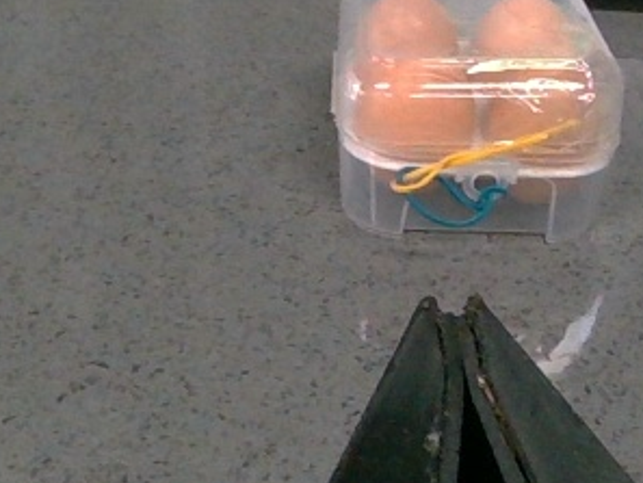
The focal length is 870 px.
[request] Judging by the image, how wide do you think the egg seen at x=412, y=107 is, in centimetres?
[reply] 4.1
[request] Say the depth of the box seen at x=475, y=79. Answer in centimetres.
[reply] 28.7
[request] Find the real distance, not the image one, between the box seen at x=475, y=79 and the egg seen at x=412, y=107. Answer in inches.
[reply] 0.9
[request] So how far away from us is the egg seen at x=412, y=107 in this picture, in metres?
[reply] 0.288
